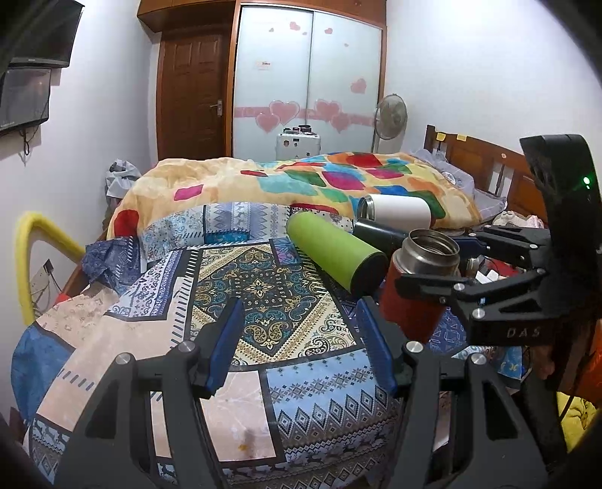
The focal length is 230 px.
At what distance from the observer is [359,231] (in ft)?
1.102

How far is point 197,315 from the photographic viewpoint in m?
0.241

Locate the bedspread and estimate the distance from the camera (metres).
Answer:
(260,293), 0.288 metres

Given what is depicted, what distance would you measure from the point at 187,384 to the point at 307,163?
0.994 metres

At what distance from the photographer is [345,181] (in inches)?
34.18

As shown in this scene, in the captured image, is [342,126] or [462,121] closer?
[462,121]

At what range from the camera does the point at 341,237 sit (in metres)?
0.301

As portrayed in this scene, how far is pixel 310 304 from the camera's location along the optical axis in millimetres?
274

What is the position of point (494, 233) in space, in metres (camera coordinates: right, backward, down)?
(0.173, -0.155, -0.008)

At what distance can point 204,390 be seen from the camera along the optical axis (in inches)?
2.35

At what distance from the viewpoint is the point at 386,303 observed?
0.169 meters

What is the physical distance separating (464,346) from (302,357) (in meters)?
0.189

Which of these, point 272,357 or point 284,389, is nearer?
point 284,389

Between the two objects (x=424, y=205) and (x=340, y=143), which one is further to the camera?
(x=340, y=143)

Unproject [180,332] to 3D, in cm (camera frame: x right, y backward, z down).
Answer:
(-13.4, -21.6, 9.9)

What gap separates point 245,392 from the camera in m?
0.167

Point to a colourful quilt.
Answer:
(301,181)

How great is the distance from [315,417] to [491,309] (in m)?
0.152

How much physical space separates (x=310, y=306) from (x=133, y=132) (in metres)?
2.440
